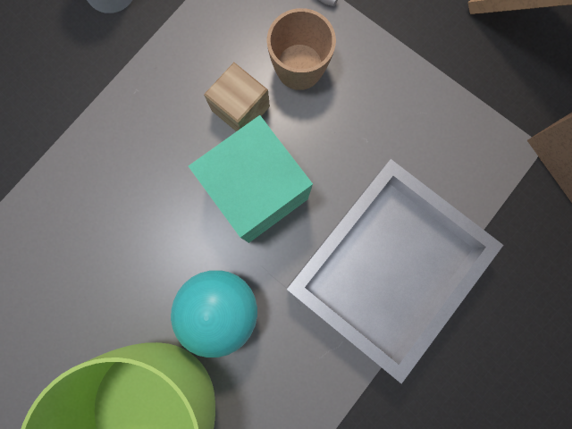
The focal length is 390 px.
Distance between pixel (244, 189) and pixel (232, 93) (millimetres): 79mm
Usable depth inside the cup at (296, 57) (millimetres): 34mm
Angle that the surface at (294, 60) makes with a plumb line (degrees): 90°
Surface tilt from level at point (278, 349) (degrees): 0°
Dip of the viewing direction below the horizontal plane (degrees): 82°
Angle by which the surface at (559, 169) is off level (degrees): 90°
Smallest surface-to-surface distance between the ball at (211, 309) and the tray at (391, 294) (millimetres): 22mm
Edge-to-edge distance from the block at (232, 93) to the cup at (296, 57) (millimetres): 16mm
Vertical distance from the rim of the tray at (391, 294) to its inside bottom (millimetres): 19mm
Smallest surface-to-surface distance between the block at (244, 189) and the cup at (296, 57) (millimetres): 44mm
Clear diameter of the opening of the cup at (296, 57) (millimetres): 44mm
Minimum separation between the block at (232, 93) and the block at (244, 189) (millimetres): 14mm
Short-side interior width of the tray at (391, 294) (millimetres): 80mm
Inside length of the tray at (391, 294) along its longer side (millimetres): 100mm
